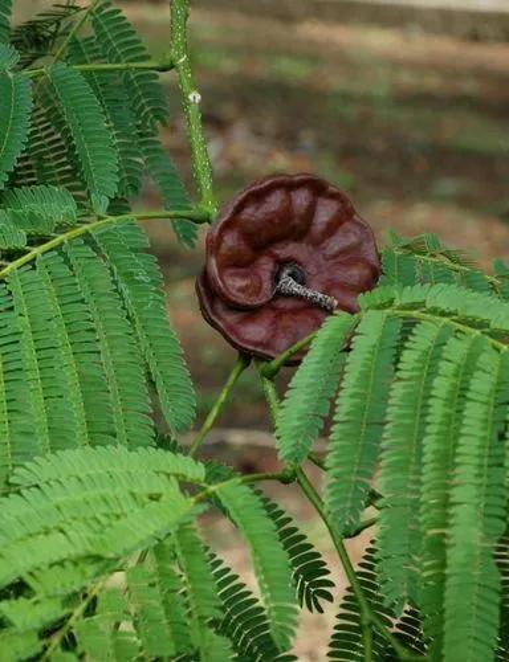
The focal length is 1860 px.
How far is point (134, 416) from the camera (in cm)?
68.7
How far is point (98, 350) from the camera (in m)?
0.70
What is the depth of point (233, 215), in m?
0.74
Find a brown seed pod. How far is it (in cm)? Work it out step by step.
Position in the image: (284, 262)
Edge pixels: (218, 329), (349, 200)
Apparent size = √((349 - 218)² + (329 - 200)²) = 184 px
Real size ≈ 7.4 cm
Distance from the camera = focal length × real size / apparent size = 1860 × 7.4 / 184 = 74.8 cm
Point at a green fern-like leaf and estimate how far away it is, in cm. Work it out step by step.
Position in the image: (442, 474)
Edge pixels: (431, 657), (455, 336)
Apparent size = √((455 - 431)² + (657 - 336)²) = 322 px
Real size ≈ 10.8 cm
Distance from the camera = focal length × real size / apparent size = 1860 × 10.8 / 322 = 62.4 cm
